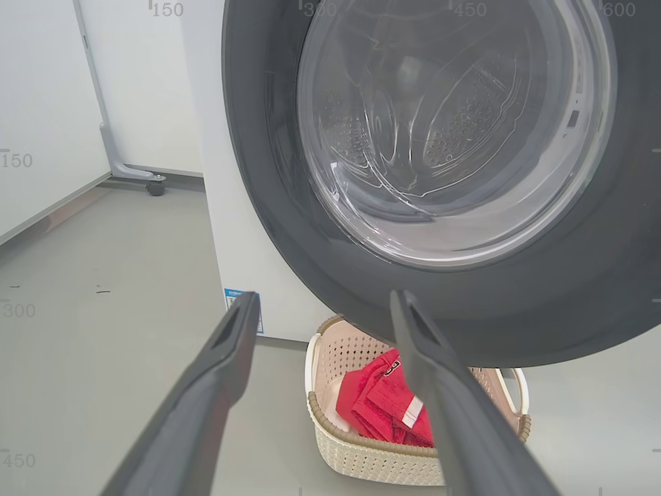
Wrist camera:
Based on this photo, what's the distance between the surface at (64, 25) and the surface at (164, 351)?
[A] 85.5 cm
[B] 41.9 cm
A
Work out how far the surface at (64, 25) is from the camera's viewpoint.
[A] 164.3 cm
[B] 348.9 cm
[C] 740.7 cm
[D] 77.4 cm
D
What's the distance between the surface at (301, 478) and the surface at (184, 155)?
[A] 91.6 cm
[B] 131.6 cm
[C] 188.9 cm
A
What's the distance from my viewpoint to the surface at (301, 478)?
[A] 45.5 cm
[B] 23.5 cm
A
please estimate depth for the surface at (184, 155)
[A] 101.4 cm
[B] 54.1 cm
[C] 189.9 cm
A
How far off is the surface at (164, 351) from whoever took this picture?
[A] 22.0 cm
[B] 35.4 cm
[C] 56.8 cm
C
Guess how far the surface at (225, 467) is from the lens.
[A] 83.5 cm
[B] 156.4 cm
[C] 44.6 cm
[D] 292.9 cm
C
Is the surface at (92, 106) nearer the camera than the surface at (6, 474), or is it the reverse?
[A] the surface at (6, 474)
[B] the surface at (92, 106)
A
